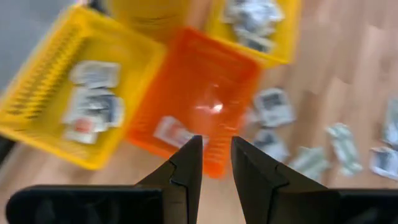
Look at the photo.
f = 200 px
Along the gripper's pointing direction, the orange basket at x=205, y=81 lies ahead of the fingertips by 19 centimeters.
